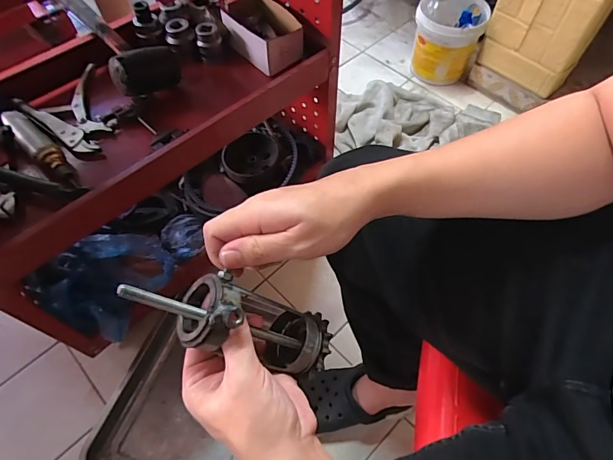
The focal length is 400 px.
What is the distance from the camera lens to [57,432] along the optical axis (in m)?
0.747

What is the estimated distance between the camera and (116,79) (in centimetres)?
63.5

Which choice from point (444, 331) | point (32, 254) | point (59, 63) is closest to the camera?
point (444, 331)

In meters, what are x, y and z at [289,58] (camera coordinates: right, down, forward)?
(-0.031, -0.310, 0.726)

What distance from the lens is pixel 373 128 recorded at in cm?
110.0

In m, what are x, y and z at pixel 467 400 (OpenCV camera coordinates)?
(0.168, 0.178, 0.420)

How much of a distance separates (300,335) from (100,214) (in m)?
0.372

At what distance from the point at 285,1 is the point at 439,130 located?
0.548m

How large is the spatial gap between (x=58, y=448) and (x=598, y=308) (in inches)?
34.13

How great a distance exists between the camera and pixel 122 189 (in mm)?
564

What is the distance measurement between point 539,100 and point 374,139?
490 mm

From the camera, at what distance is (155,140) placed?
63.2 centimetres

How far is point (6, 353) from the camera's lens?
2.582 ft

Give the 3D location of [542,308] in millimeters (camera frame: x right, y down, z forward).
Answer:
(198, 66, 338)

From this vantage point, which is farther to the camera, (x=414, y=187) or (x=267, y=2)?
(x=267, y=2)

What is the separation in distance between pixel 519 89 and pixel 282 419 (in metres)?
1.205

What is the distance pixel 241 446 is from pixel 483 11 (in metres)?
1.236

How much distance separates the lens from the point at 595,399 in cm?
30.4

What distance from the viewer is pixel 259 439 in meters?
0.240

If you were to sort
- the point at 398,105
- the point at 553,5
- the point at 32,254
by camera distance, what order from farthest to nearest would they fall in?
the point at 398,105, the point at 553,5, the point at 32,254

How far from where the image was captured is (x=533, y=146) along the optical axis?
306 millimetres

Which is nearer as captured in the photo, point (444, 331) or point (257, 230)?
point (257, 230)

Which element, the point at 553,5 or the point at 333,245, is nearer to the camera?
the point at 333,245
